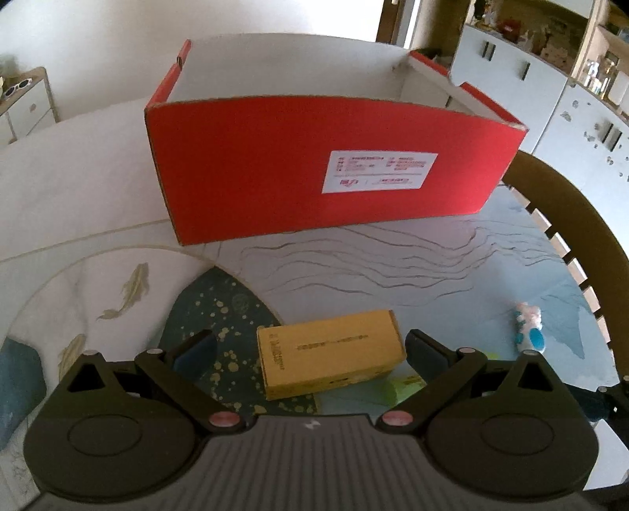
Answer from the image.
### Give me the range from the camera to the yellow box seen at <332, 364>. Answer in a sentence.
Relative to the camera, the yellow box seen at <332, 364> sits at a depth of 131 mm.

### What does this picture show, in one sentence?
It's a wrist-camera view of a gripper at a small yellow box on a patterned table, with an open red box behind it.

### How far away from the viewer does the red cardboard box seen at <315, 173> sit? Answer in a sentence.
From the lens, the red cardboard box seen at <315, 173> is about 175 mm away.

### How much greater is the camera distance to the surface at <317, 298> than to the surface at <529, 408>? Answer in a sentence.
The camera's distance to the surface at <317, 298> is greater than its distance to the surface at <529, 408> by 140 mm.

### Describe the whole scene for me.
A black gripper reaches over a patterned table, with a small yellow box between its jaws. Behind it sits an open red cardboard box with a white label, and a small white and blue figure stands off to the right. White cabinets and a curved brown chair back are visible in the background.

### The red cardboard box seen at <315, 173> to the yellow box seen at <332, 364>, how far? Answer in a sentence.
The Euclidean distance from the red cardboard box seen at <315, 173> to the yellow box seen at <332, 364> measures 111 mm.

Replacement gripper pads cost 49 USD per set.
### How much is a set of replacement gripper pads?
49 USD

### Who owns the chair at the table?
Can't tell from a photo.

